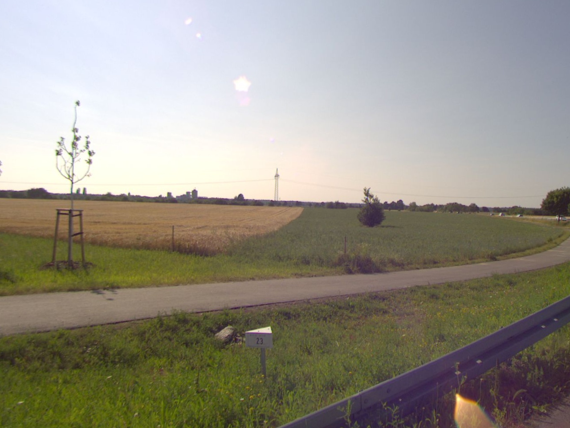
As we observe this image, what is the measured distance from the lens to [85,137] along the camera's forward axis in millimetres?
14382

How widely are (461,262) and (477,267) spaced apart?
1.64 m

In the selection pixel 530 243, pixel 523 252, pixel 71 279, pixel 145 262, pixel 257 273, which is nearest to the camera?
pixel 71 279

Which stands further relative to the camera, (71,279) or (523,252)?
(523,252)

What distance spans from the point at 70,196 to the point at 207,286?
20.0 feet

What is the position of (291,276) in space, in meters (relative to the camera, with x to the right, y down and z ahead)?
(0.23, 1.90, 14.08)

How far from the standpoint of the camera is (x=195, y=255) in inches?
760

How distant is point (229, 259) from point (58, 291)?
8.06m

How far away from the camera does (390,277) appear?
14.4m

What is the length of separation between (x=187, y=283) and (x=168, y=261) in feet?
17.0

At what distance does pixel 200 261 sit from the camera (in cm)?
1726

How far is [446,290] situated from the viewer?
39.7ft

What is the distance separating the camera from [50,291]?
9.96m

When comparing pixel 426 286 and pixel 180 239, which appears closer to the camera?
pixel 426 286

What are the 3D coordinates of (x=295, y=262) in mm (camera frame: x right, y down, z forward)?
(438, 1768, 16678)

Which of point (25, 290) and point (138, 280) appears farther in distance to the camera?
point (138, 280)

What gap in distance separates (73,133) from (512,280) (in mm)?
15501

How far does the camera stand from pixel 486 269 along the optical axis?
61.3 ft

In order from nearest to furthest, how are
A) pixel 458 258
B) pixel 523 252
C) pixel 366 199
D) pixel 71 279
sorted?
pixel 71 279
pixel 458 258
pixel 523 252
pixel 366 199

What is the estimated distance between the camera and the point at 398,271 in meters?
16.9

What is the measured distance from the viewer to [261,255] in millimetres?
18742

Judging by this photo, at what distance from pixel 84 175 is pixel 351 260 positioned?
377 inches

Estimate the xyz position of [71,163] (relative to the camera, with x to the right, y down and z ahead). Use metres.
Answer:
(-6.60, -1.50, 14.31)
